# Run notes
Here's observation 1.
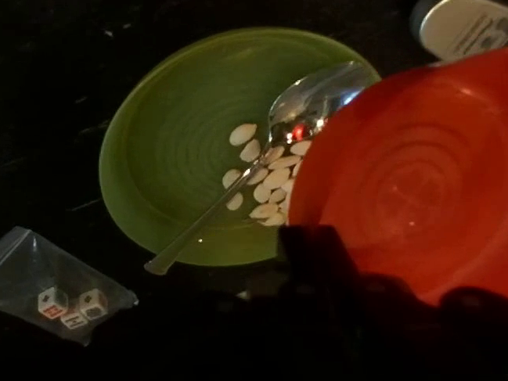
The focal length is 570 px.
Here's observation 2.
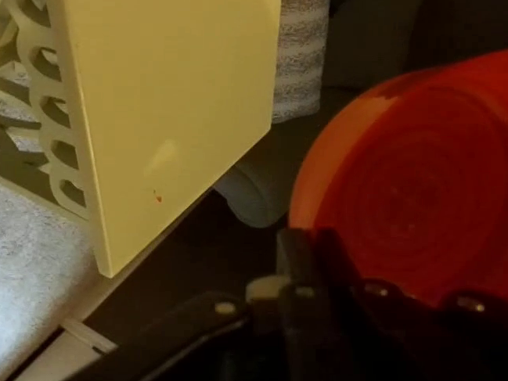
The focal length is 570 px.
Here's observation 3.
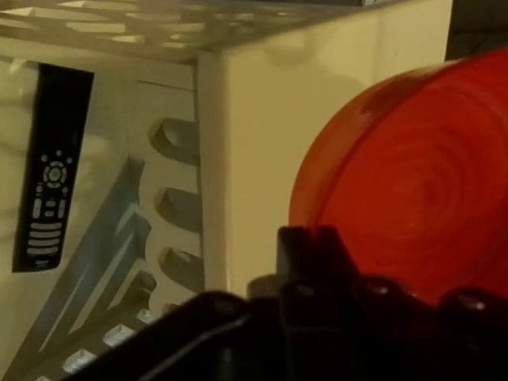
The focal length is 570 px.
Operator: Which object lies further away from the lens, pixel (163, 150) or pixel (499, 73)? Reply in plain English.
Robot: In terms of distance to the camera, between pixel (163, 150) and pixel (499, 73) the larger belongs to pixel (163, 150).
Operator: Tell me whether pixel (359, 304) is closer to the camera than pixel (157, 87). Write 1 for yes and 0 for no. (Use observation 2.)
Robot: 1
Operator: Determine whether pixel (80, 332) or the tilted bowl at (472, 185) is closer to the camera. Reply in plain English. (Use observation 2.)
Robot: Of the tilted bowl at (472, 185) and pixel (80, 332), the one nearer the lens is the tilted bowl at (472, 185).
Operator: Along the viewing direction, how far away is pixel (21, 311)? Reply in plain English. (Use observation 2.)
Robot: Pixel (21, 311) has a depth from the camera of 2.161 m.
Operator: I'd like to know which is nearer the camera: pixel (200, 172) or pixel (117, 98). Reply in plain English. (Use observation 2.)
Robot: From the camera's viewpoint, the closer of pixel (200, 172) and pixel (117, 98) is pixel (117, 98).
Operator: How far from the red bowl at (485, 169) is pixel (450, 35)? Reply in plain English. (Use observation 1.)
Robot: The estimated distance from the red bowl at (485, 169) to pixel (450, 35) is 0.149 m.
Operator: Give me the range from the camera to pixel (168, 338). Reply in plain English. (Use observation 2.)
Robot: The camera sees pixel (168, 338) at a depth of 0.107 m.
